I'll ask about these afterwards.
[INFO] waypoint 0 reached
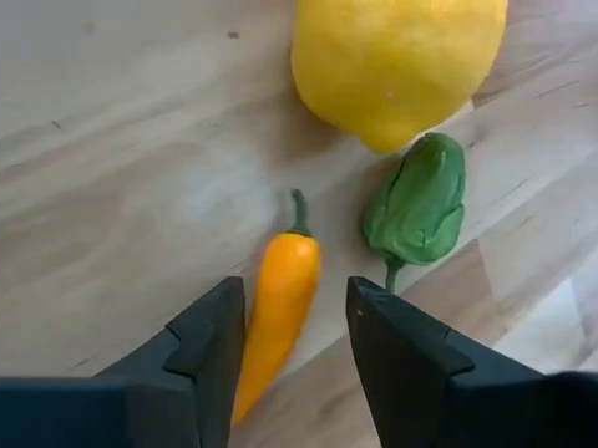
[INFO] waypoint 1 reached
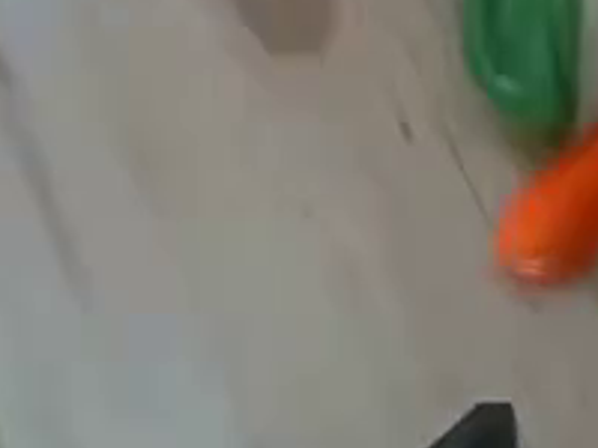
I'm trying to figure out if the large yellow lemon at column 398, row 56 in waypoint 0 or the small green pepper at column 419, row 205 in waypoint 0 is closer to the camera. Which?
The nearer one is the large yellow lemon.
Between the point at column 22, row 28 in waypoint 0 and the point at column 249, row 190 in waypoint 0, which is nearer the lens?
Pretty sure it's the point at column 22, row 28 in waypoint 0.
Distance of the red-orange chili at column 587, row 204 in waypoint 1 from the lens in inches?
It's 5.9 in away.
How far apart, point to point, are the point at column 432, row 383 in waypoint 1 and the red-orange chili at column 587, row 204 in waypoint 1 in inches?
About 1.5 in.
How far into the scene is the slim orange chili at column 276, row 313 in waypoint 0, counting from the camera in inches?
That's 4.0 in.
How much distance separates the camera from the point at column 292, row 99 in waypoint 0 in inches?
Depth: 4.6 in.
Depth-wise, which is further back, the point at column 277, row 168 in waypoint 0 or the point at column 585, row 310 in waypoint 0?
The point at column 585, row 310 in waypoint 0 is the farther one.
